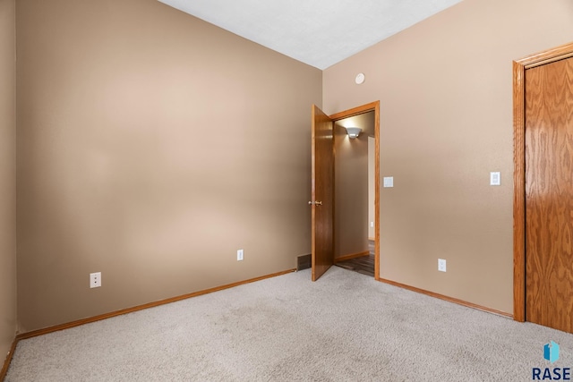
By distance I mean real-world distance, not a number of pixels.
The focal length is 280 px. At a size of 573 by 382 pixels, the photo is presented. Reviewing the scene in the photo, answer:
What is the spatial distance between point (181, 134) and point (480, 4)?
2844 mm

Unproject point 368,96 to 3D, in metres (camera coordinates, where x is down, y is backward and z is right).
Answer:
(-1.11, -3.22, 0.96)

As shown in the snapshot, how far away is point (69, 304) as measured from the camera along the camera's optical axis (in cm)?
203

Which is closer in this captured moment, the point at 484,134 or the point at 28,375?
the point at 28,375

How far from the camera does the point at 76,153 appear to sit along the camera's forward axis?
206cm

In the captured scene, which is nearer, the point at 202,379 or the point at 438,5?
the point at 202,379

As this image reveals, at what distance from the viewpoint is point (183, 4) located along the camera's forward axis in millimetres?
2492

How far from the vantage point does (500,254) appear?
222 centimetres

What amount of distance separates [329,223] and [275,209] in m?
0.73

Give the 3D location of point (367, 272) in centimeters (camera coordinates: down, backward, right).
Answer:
(102, -343, 101)

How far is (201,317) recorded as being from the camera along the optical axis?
2.19 m

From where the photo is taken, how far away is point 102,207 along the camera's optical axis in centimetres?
216

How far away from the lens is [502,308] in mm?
2189

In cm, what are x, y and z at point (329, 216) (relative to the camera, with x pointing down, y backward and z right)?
(33, -349, 54)

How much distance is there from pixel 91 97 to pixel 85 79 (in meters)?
0.13

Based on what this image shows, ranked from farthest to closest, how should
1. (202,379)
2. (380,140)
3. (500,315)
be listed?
1. (380,140)
2. (500,315)
3. (202,379)

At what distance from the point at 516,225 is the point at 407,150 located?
1.13 metres

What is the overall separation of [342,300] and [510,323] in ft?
4.13

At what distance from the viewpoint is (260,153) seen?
314 centimetres

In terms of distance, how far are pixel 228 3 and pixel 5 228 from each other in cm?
237

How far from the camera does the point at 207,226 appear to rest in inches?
108

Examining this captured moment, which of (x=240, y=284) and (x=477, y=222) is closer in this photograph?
(x=477, y=222)

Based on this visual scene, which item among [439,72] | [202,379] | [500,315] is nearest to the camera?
[202,379]
